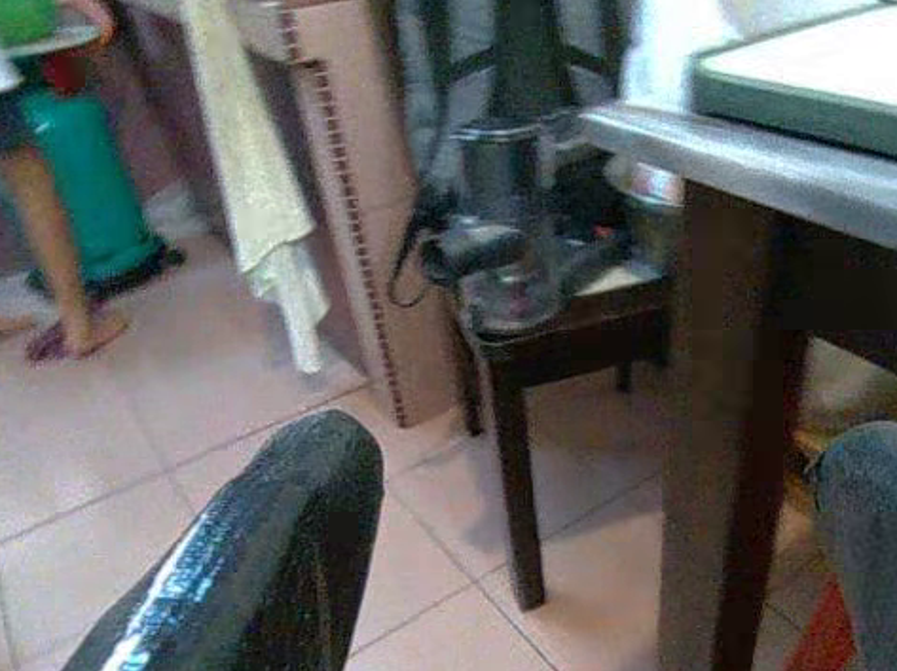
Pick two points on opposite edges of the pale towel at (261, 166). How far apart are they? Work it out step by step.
Physical size ≈ 10.9 cm
Edge pixels: (218, 176), (287, 161)
Apparent size = √((287 - 218)² + (176 - 161)²) = 71 px
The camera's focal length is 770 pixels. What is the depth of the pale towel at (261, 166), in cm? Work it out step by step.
Distance from the camera = focal length × physical size / apparent size = 770 × 10.9 / 71 = 118.2 cm
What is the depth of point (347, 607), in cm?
9.1
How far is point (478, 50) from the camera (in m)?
0.877
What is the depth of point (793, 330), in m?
0.399
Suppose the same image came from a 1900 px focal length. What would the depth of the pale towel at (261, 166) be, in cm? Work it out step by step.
Distance from the camera = focal length × physical size / apparent size = 1900 × 10.9 / 71 = 291.7 cm
